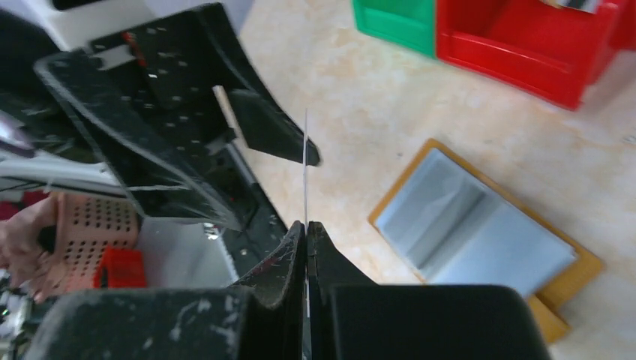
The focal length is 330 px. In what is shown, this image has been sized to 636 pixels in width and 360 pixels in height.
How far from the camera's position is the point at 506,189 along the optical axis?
0.251m

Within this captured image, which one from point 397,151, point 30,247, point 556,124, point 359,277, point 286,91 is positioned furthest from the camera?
point 30,247

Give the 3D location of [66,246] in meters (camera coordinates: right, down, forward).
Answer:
(-0.593, 0.151, 0.754)

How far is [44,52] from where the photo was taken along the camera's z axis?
210 mm

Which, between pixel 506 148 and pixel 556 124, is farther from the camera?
pixel 506 148

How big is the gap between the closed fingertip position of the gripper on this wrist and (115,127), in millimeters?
111

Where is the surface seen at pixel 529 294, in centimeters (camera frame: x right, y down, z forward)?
(13.8, 7.3, 20.9)

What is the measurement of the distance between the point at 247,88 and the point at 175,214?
0.296ft

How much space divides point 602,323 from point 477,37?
20.9 cm

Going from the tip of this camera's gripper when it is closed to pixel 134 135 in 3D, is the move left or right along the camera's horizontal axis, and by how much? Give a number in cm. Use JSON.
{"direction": "left", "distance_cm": 9.1}

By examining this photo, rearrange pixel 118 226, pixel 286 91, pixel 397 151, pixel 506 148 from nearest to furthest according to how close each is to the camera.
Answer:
1. pixel 506 148
2. pixel 397 151
3. pixel 286 91
4. pixel 118 226

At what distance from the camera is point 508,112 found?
10.30 inches

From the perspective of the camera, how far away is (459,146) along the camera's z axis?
28.5cm

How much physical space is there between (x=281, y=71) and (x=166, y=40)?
1.120 ft

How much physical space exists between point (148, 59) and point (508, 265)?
27.2 centimetres

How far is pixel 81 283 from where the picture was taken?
82.7cm

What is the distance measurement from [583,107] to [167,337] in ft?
0.945

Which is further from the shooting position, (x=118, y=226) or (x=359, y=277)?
(x=118, y=226)

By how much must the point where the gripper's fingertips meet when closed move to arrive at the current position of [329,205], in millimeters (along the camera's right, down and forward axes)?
(17, 7, 239)

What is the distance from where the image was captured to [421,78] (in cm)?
32.8

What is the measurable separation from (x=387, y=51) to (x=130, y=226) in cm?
80.4

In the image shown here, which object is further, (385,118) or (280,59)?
(280,59)

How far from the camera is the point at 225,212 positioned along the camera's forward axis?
0.165 meters

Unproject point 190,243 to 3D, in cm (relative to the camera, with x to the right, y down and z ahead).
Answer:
(-24.8, 11.9, 62.8)

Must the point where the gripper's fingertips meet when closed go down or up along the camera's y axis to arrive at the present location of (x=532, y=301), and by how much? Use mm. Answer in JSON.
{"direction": "down", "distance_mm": 57}

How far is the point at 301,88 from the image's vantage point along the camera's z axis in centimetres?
47.5

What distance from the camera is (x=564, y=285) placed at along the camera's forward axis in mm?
209
